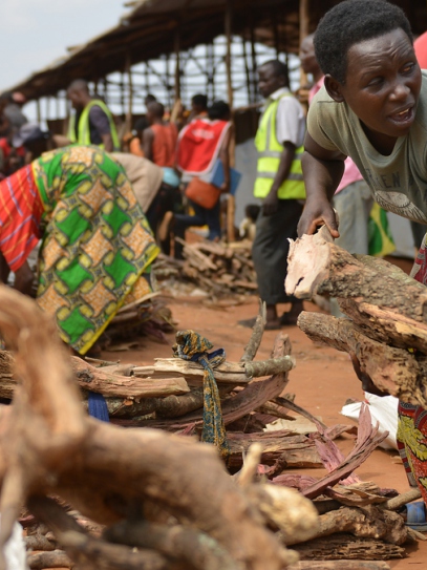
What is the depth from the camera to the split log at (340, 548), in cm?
248.8
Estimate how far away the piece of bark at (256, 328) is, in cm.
328.1
